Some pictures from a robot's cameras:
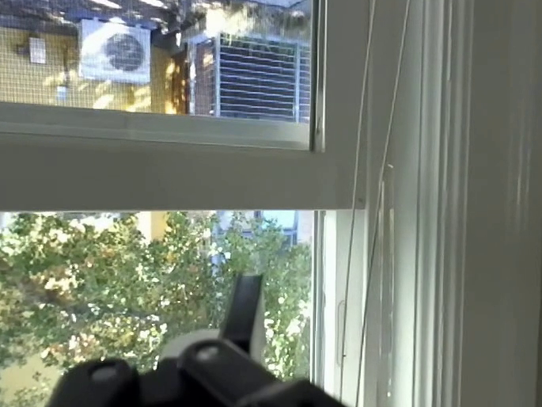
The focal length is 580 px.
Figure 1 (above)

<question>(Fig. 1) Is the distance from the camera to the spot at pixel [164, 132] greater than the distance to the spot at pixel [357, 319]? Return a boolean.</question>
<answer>false</answer>
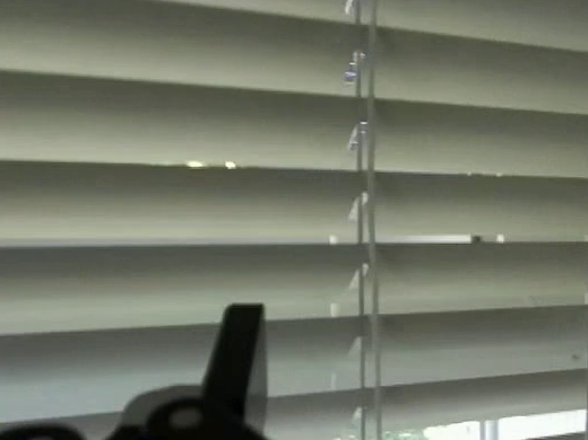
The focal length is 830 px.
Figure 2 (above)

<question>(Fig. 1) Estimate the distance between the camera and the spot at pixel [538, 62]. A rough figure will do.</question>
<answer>42 centimetres</answer>
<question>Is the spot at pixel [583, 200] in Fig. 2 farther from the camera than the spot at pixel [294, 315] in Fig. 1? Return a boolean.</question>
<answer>false</answer>
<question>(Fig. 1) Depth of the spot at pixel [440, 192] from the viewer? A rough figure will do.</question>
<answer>40 centimetres</answer>
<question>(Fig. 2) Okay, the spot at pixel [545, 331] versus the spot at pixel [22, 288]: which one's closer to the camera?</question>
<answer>the spot at pixel [22, 288]</answer>
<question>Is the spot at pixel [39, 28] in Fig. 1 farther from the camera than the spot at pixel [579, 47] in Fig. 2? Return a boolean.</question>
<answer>true</answer>
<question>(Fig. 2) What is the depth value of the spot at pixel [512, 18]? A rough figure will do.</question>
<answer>29 centimetres</answer>
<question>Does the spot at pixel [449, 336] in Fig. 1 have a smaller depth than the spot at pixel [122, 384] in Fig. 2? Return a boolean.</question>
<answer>false</answer>
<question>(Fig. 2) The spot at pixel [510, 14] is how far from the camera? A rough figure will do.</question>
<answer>29 centimetres</answer>
